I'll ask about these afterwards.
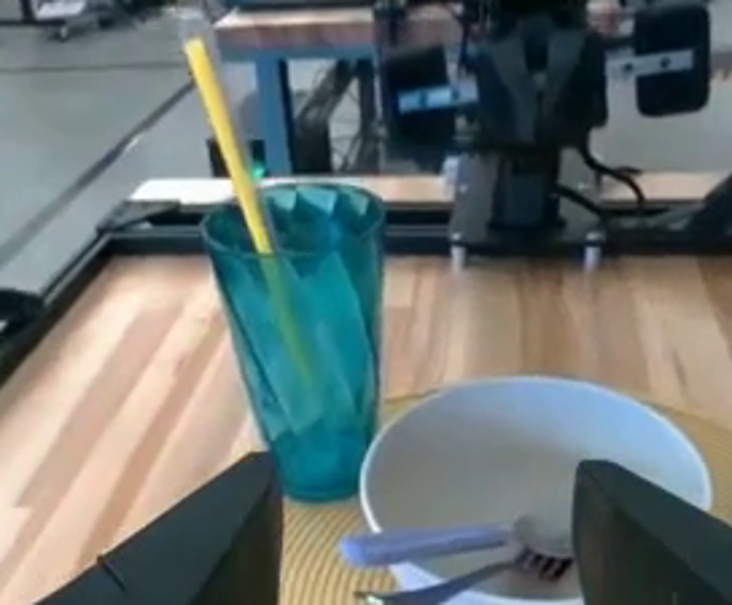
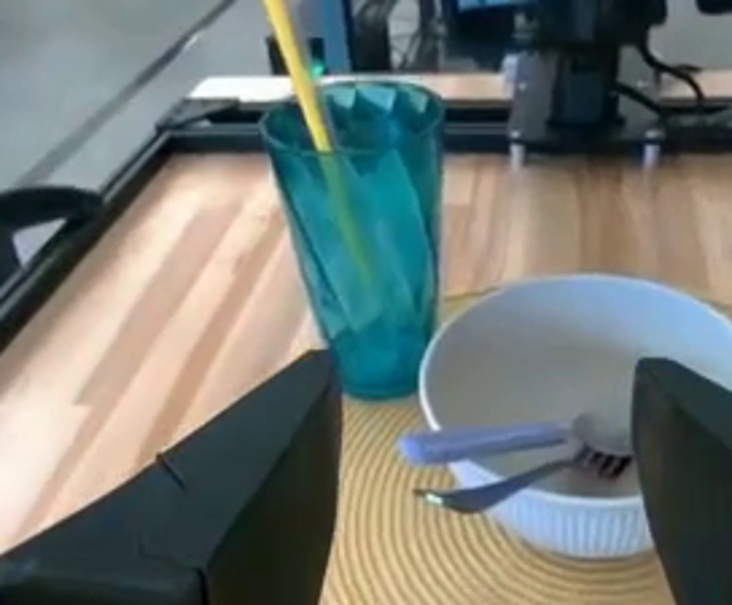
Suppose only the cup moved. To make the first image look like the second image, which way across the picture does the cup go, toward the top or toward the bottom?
Toward the top
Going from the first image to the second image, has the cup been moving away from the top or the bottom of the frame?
The bottom
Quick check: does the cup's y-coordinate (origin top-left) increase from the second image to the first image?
Yes
